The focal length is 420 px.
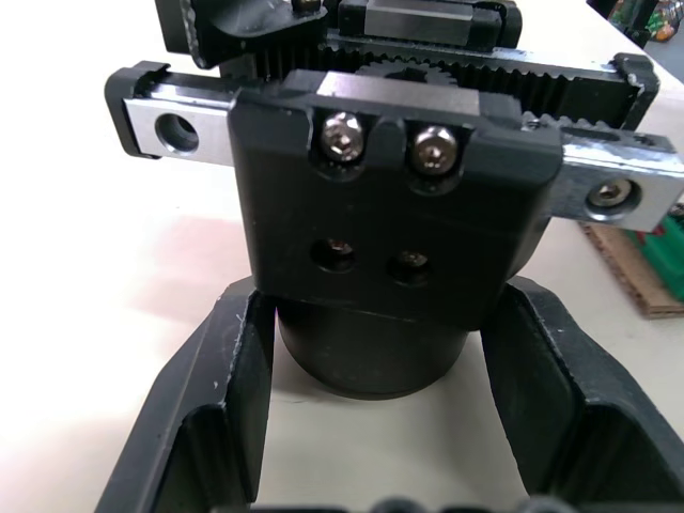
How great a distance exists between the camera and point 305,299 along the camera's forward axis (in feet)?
0.237

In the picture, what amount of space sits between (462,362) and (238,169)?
74 millimetres

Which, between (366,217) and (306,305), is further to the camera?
(306,305)

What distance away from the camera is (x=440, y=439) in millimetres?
91

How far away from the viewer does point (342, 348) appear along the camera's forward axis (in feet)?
0.278

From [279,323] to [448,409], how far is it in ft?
0.142

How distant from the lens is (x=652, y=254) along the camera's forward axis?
0.417ft

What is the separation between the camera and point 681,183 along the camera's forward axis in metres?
0.062

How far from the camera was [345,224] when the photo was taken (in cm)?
6.1

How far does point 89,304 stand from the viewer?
10.6cm

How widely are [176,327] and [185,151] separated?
0.046 meters

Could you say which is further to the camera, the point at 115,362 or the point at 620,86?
the point at 115,362

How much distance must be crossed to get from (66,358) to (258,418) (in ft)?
0.184

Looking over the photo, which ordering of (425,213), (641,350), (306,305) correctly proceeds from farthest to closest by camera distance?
(641,350) → (306,305) → (425,213)

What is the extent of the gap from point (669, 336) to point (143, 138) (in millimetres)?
138

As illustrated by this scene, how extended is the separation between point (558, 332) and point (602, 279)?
0.247 ft

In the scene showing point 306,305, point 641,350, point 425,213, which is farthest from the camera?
point 641,350

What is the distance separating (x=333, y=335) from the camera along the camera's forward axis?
0.083 meters

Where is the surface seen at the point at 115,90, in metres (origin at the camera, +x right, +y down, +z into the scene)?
(-0.038, -0.028, 0.072)

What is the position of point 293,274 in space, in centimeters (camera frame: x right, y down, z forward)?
(-0.7, 0.3, 6.8)

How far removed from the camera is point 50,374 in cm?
9.4

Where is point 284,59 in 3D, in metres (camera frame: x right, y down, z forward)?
(-0.011, -0.038, 0.082)
